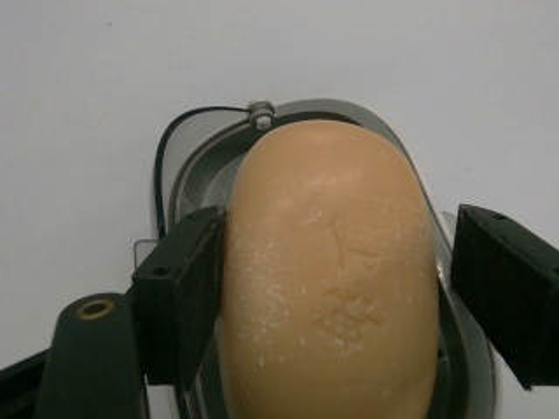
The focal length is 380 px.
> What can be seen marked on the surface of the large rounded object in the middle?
It has faint characters or symbols pressed into it, along with some whitish specks.
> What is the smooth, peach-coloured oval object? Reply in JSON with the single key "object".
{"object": "bar of soap"}
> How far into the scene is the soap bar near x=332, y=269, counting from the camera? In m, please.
About 0.077 m.
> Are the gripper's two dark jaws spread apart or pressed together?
The jaws are spread apart, with one on each side of the object in the middle.
